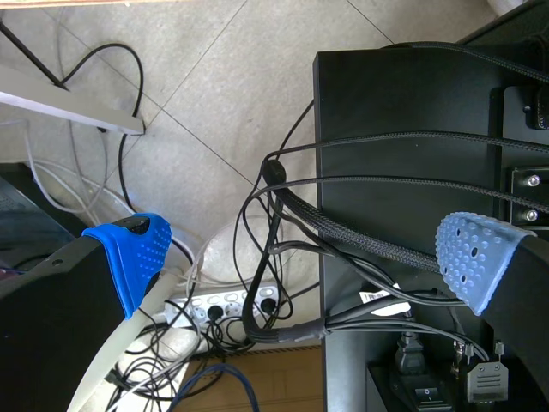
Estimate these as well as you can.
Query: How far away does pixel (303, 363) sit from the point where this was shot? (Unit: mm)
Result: Its depth is about 801mm.
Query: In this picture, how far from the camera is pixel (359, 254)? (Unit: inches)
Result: Looks like 12.1in.
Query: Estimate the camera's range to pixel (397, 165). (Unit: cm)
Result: Maybe 30.4cm.
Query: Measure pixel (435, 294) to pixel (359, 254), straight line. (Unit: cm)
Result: Best guess: 7.3cm.
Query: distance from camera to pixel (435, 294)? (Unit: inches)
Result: Close to 11.5in.
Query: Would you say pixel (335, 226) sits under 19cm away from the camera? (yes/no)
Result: No
